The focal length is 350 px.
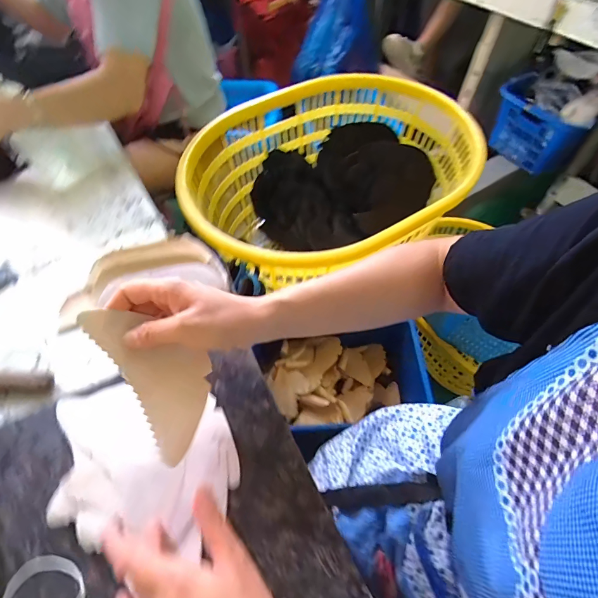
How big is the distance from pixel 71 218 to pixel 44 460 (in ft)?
1.304

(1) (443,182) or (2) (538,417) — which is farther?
(1) (443,182)

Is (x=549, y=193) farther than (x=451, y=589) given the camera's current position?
Yes

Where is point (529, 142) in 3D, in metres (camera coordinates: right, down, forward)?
(0.824, -0.557, 1.265)

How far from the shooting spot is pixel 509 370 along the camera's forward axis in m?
0.301

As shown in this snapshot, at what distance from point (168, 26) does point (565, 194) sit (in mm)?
1432

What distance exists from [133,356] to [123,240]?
316mm

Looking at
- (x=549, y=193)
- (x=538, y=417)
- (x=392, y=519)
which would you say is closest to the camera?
(x=538, y=417)

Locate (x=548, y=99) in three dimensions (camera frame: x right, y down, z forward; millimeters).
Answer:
(871, -696, 1238)

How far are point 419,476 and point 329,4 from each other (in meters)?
1.752

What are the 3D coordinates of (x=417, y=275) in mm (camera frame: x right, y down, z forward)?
(122, -25, 366)

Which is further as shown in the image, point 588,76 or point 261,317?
point 588,76

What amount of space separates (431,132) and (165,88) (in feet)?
2.111

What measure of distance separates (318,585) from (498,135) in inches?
61.50

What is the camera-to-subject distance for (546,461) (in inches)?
8.67

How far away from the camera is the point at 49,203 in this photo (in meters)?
0.635

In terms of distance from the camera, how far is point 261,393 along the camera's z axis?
40.2 centimetres

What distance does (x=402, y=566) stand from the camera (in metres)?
0.392

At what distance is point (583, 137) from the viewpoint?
1.189 m

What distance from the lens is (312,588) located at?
1.011 feet

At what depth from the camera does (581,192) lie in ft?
4.374

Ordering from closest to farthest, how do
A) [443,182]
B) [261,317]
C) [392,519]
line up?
1. [261,317]
2. [392,519]
3. [443,182]

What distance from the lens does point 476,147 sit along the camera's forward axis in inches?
26.62
